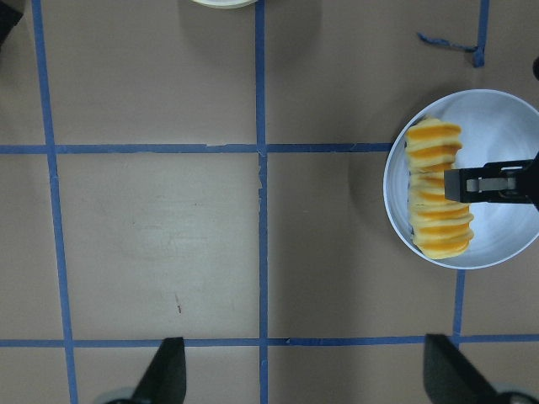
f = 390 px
How far off is the bread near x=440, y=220 from the hand's fingertips? [cm] No need to be exact. Just the number. -> 31
